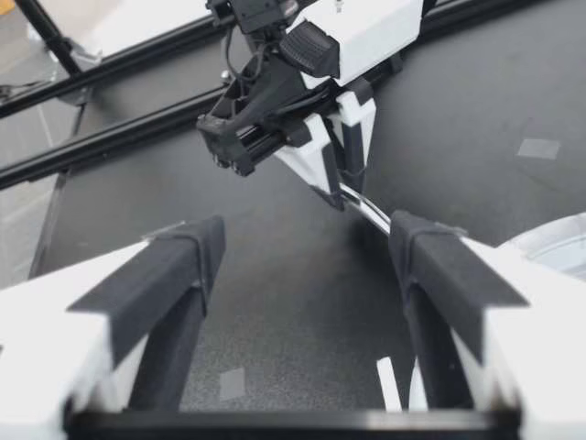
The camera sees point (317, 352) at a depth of 396 millimeters.
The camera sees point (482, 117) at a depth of 485 millimeters.
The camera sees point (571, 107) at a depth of 458 millimeters.
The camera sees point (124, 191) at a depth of 601 millimeters.
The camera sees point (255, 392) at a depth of 392 millimeters.
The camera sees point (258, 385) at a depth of 395 millimeters.
